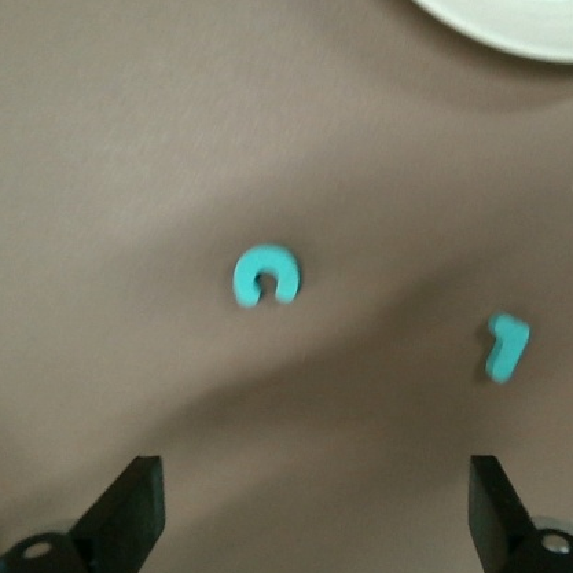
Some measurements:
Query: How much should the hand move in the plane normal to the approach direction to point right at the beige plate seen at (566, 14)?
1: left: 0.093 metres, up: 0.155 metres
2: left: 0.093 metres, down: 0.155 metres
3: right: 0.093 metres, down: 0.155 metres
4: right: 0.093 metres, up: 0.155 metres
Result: 4
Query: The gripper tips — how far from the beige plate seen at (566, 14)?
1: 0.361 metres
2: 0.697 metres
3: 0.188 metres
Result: 3
